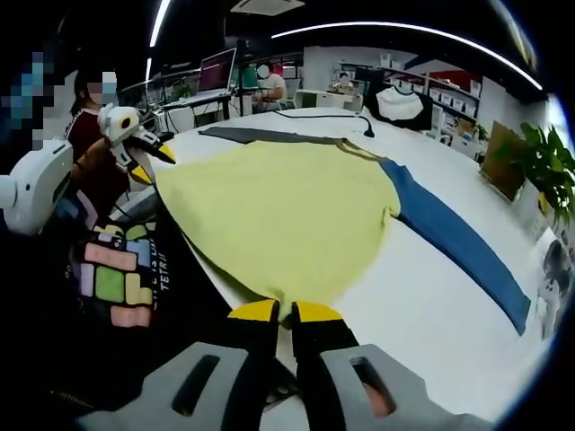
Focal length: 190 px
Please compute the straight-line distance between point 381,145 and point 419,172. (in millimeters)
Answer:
178 millimeters.
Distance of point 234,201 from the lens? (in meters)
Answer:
0.245 meters.
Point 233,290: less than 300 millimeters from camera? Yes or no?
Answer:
Yes.
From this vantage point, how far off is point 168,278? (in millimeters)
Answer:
226 millimeters.
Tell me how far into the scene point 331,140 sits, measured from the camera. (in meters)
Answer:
0.456 meters.
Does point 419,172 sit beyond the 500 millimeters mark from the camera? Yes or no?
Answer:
No.
